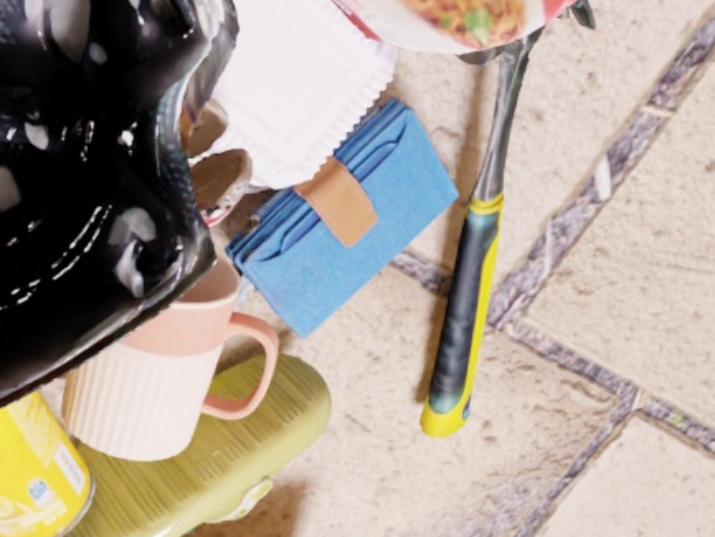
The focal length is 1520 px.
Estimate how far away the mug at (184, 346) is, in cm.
84.9
